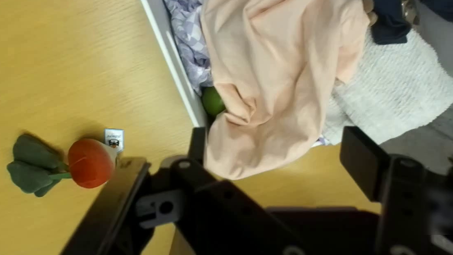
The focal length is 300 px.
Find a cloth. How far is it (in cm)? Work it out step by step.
Position in the image: (285, 21)
Edges: (212, 70), (353, 70)
Size in the image = 353 − 212 = 141 px
True size ≈ 17.2 cm
Distance = focal length × true size ÷ size in the image = 300 × 17.2 ÷ 141 = 36.6 cm
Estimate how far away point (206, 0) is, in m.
0.35
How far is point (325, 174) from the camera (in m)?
0.60
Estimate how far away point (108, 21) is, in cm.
45.6
